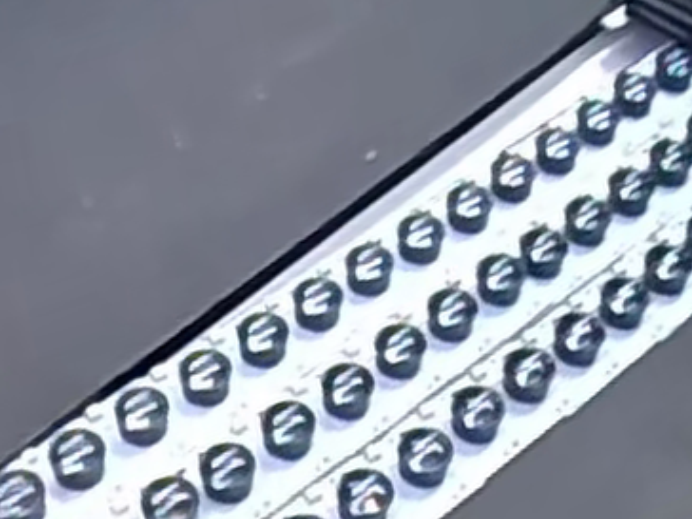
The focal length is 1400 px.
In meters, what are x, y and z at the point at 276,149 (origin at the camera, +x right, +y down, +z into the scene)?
(-0.035, -0.055, 0.704)

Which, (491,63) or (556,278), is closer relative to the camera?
(556,278)

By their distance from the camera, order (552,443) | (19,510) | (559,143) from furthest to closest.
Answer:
(559,143) > (552,443) > (19,510)

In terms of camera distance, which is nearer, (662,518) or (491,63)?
(662,518)

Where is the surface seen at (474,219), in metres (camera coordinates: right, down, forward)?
(0.062, -0.019, 0.675)

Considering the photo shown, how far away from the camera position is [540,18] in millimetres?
790

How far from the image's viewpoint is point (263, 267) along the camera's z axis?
64.3cm

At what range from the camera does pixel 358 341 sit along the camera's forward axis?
2.041ft

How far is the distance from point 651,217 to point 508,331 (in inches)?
4.45

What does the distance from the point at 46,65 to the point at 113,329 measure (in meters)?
0.187

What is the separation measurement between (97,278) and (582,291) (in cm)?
22.2

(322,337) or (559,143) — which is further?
(559,143)

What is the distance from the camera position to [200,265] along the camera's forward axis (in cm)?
64.1

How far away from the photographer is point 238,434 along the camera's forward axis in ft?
1.919

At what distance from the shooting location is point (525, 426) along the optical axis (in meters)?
0.596

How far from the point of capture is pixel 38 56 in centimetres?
73.9

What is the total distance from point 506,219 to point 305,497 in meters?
0.194

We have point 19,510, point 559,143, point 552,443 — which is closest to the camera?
point 19,510

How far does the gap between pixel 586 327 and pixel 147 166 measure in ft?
0.750

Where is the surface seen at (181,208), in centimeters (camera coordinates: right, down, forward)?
(-7.9, -2.4, 66.8)

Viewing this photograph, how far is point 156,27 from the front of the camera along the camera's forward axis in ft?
2.527

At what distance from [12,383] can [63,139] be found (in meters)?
0.154

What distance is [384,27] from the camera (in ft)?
2.570
